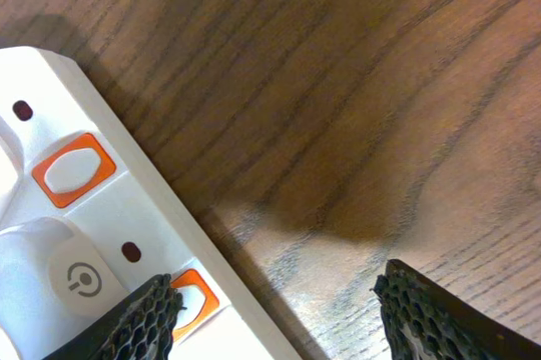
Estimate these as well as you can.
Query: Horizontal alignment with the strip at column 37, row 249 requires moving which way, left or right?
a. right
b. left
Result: b
